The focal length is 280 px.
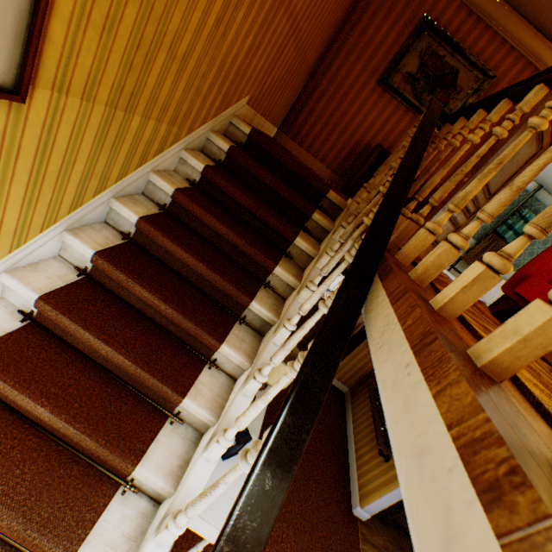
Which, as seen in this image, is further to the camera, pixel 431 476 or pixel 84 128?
pixel 84 128

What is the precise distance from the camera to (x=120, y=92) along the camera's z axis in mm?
1561

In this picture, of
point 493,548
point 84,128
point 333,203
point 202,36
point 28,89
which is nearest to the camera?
point 493,548

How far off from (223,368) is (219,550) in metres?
1.35

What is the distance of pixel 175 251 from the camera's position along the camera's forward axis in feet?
7.00

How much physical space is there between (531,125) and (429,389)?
60.6 inches

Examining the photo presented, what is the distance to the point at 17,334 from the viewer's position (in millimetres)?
1657

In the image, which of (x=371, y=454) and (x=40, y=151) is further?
(x=371, y=454)

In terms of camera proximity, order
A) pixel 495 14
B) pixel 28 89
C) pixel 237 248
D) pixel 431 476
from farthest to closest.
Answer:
pixel 495 14 → pixel 237 248 → pixel 28 89 → pixel 431 476

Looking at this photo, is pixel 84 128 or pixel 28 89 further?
pixel 84 128

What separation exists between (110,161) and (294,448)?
200 centimetres

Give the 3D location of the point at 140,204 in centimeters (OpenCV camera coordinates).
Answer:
(-112, -59, 227)

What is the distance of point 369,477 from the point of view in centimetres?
446

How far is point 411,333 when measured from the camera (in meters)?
0.84

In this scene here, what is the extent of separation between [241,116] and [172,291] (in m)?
2.28

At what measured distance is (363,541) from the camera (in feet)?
13.3

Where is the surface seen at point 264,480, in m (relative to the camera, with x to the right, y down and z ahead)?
(-0.04, 0.64, 0.86)

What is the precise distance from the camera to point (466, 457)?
488mm

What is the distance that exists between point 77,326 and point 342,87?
502 cm

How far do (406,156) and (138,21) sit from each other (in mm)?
1811

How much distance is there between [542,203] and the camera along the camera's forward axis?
7902mm

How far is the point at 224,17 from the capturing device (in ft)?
6.24

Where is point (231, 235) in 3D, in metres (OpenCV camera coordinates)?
(-0.38, -0.34, 2.36)
